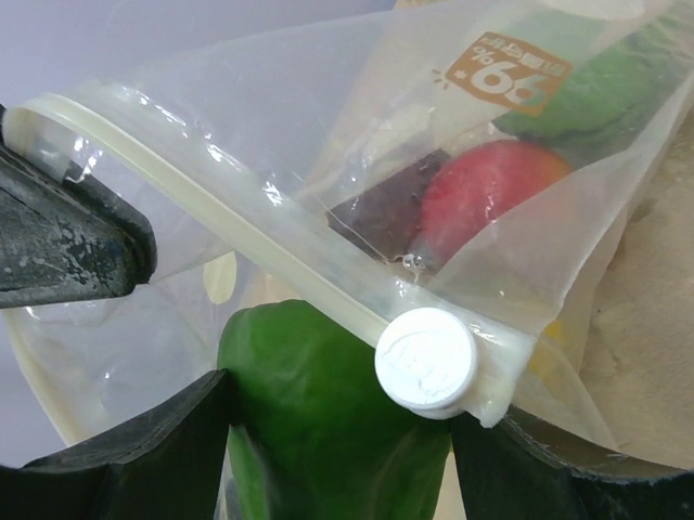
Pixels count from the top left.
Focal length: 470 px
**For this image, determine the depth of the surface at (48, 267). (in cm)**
9.3 centimetres

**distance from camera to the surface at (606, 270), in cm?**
21.7 centimetres

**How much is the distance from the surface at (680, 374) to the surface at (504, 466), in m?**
0.138 metres

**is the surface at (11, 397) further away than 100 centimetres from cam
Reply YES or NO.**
NO

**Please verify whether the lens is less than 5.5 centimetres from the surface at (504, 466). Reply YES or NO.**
NO

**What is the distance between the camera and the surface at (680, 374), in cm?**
18.4 centimetres

